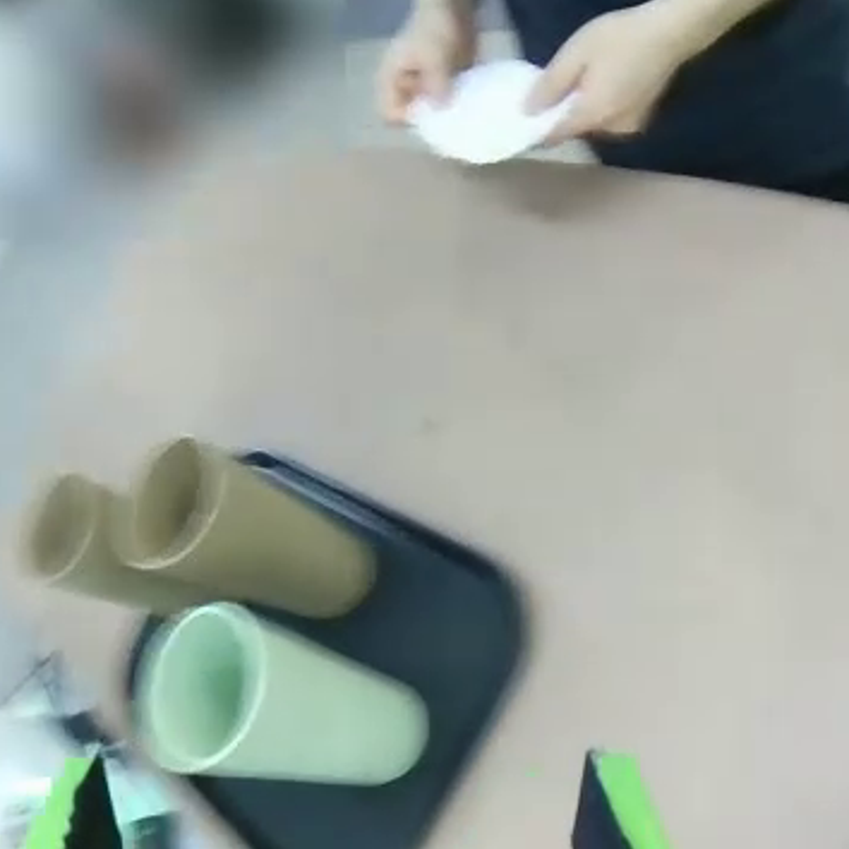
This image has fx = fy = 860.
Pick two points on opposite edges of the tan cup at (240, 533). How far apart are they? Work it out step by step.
Physical size ≈ 17.6 cm
Edges: (133, 490), (370, 587)
Apparent size = sqrt((370 - 133)^2 + (587 - 490)^2) = 256 px
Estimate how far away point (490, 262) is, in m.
0.62
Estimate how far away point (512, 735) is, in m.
0.49
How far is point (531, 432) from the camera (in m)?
0.55
